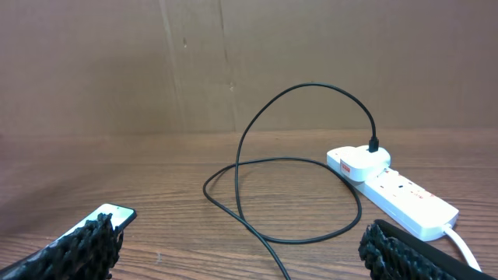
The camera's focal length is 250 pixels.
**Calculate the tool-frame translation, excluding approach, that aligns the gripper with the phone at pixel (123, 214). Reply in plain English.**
You'd move 19.5 centimeters to the left and 19.9 centimeters down.

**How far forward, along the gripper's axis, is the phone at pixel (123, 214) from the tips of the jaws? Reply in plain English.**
23.5 centimeters more.

